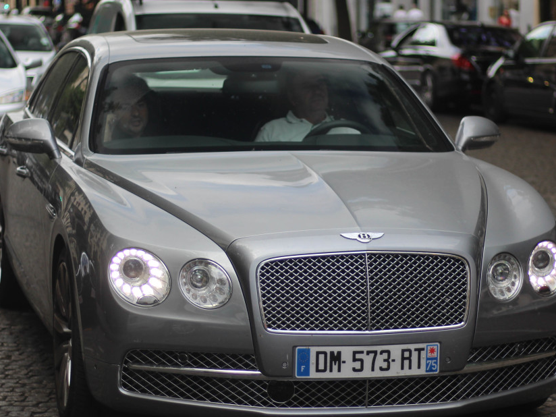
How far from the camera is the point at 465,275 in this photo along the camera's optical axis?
4454 mm

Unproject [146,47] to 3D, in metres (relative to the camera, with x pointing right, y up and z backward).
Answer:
(-0.60, 0.73, -5.97)

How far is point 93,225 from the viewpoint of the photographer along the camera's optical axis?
459 centimetres

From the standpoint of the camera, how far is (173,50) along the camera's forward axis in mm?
5932

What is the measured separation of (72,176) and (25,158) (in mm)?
1182

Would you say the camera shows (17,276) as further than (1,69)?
No

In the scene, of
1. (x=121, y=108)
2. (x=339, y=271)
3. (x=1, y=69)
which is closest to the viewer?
(x=339, y=271)

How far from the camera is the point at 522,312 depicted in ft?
14.9

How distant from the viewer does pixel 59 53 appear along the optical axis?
6953mm

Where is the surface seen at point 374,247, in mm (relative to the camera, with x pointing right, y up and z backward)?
(321, -129, -4382)

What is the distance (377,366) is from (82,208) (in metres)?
1.24

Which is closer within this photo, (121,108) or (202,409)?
(202,409)

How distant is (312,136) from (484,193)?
0.96 meters

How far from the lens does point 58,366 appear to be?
16.4 feet

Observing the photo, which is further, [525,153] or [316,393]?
[525,153]

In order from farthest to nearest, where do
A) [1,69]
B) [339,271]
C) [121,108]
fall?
[1,69] → [121,108] → [339,271]

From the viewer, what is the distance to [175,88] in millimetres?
5718

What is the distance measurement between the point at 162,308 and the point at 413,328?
0.84 metres

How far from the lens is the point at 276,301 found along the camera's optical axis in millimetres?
4323

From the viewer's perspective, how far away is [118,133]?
5519 millimetres

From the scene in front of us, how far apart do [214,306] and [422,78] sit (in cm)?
1869

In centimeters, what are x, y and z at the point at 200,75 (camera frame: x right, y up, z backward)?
(-34, 59, -578)

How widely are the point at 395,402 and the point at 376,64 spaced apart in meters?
2.22
